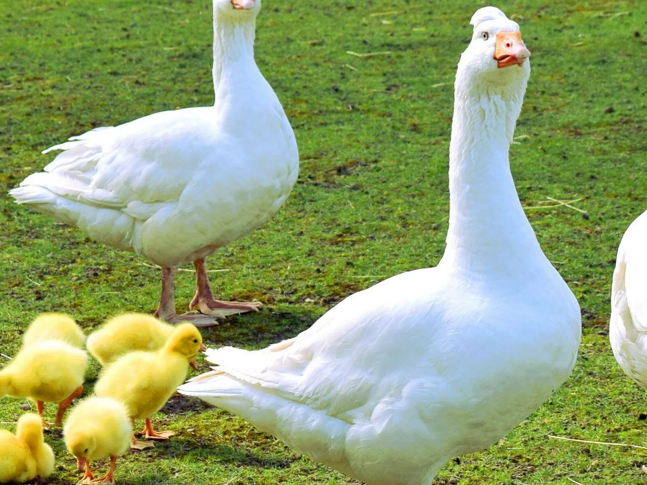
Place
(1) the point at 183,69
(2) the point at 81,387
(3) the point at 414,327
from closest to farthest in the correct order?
(3) the point at 414,327
(2) the point at 81,387
(1) the point at 183,69

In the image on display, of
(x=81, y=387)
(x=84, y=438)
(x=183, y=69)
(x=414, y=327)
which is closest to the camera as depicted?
(x=414, y=327)

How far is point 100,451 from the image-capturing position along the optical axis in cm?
871

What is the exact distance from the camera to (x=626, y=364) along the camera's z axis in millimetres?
8980

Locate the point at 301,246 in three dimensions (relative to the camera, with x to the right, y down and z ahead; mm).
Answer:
(-115, 22, 13126)

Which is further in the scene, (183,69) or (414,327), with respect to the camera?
(183,69)

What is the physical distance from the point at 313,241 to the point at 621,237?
1620mm

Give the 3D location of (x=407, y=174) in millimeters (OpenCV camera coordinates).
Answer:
(495, -403, 14719)

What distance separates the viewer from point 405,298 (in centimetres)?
740

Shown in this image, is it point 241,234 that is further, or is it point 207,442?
point 241,234

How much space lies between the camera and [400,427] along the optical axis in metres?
7.11

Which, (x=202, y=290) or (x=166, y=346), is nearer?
(x=166, y=346)

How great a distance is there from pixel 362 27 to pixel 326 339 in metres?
12.7

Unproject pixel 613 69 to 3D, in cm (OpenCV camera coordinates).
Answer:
(207, -123, 1779)

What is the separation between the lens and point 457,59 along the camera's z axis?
18.5m

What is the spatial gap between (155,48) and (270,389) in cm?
1172

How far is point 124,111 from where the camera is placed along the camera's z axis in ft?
54.3

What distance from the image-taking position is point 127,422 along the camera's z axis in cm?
881

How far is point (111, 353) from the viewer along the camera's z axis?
1035cm

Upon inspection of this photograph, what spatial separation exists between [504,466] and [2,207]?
572cm

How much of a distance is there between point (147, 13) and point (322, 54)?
8.84 feet

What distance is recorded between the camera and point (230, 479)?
8.96m

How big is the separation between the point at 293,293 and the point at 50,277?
1271 millimetres
